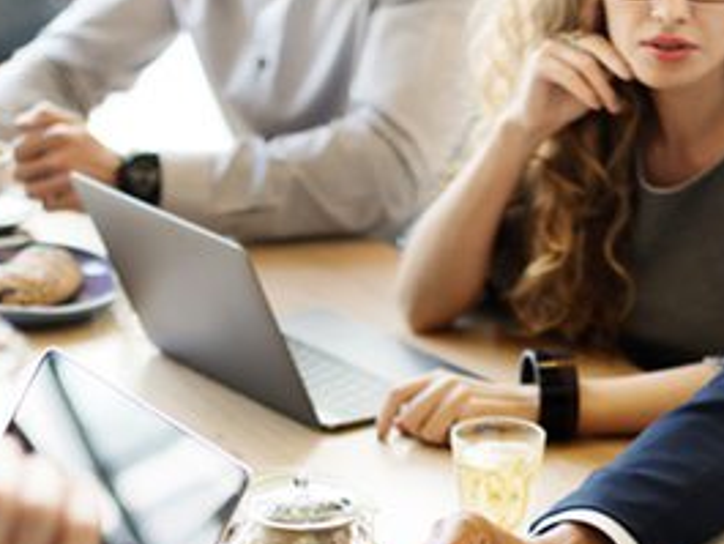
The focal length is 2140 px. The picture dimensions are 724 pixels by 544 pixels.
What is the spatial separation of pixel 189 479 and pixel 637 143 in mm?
1136

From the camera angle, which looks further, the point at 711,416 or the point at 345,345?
the point at 345,345

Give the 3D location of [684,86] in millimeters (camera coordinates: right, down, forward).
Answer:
(381, -219, 2536)

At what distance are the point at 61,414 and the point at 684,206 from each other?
0.97 m

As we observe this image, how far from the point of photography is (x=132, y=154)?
2878 mm

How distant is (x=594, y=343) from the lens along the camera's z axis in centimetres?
253

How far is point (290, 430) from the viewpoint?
220cm

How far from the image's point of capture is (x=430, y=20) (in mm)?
2966

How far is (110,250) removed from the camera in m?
2.42

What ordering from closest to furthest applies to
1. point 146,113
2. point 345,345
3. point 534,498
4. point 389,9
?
point 534,498 → point 345,345 → point 389,9 → point 146,113

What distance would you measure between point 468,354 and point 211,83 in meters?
1.00

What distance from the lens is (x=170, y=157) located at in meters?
2.87

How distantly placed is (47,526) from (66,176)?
5.37 feet

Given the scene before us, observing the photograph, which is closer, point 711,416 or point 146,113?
point 711,416

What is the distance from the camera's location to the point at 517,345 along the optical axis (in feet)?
8.26

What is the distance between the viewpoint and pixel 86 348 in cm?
242

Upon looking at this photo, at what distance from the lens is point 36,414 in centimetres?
188

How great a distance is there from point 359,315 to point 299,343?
153 mm

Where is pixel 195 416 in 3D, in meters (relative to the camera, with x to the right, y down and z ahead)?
(-0.17, 0.15, 2.22)

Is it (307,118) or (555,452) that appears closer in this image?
(555,452)

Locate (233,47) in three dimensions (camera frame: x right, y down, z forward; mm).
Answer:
(-194, -337, 3246)

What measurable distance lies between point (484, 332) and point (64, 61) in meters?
1.03

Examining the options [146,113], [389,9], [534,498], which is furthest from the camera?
[146,113]
